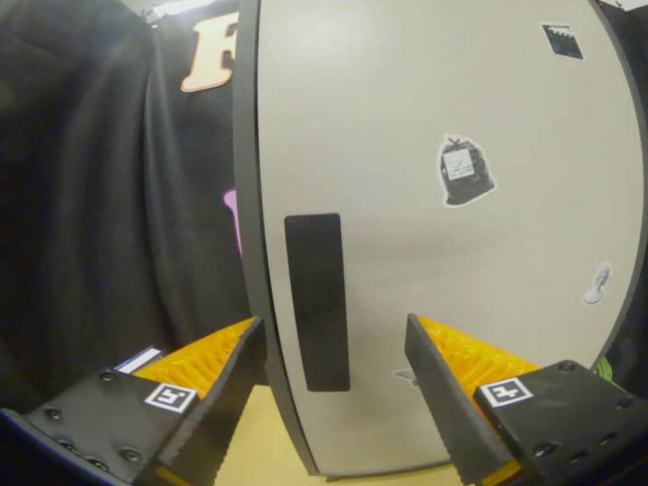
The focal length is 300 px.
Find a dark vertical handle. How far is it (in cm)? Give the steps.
Pixel: (313, 230)
Opposite edges: (293, 305), (345, 300)
Apparent size = sqrt((345 - 293)^2 + (305 - 300)^2) = 52 px
True size: about 3.3 cm
Depth = focal length * true size / apparent size = 300 * 3.3 / 52 = 19.0 cm
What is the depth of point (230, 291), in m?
0.713
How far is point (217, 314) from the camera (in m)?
0.710
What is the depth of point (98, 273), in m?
0.569
